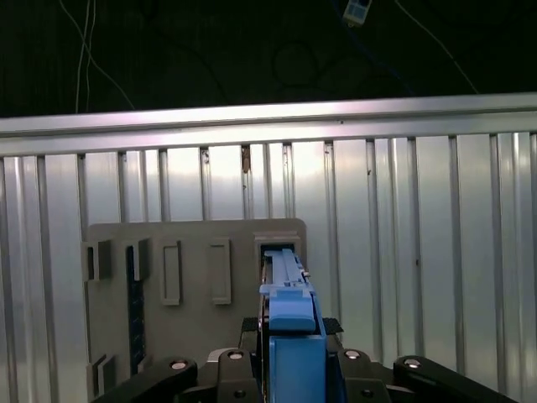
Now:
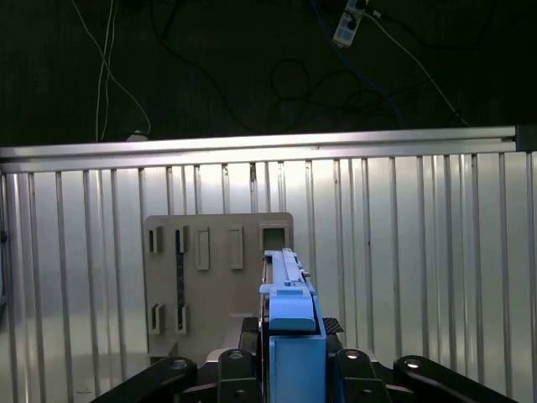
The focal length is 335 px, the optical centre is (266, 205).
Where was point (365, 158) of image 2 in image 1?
[412, 137]
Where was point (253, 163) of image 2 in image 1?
[247, 145]
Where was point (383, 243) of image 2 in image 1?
[439, 263]
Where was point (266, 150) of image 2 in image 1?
[265, 127]
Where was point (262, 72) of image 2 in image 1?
[262, 55]
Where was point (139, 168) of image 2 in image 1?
[78, 154]
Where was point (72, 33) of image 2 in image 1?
[48, 12]
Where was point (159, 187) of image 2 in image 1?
[108, 182]
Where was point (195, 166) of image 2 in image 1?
[160, 151]
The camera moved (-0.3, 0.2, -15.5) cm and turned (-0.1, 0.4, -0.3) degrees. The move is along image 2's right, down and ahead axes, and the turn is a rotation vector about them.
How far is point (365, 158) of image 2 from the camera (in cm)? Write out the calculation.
Match in image 1: (412, 137)
Lens distortion: small
Without the rotation = (412, 137) rotated by (0.1, -0.4, 0.3) degrees = (410, 137)
Disparity in x = 410 - 365 = 45 px
Pixels from centre = 410 - 266 = 144 px
Depth = (focal length * move right - pixels from centre * move ahead) / disparity = (335 * (-0.3) - 144 * (-15.5)) / 45 = (-100.5 - (-2232)) / 45 = 2131.5 / 45 = 47.4 cm
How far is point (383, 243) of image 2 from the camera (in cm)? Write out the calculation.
Match in image 1: (439, 263)
Lens distortion: small
Without the rotation = (439, 263) rotated by (0.1, -0.4, 0.3) degrees = (436, 263)
Disparity in x = 436 - 383 = 53 px
Pixels from centre = 436 - 266 = 170 px
Depth = (focal length * move right - pixels from centre * move ahead) / disparity = (335 * (-0.3) - 170 * (-15.5)) / 53 = (-100.5 - (-2635)) / 53 = 2534.5 / 53 = 47.8 cm
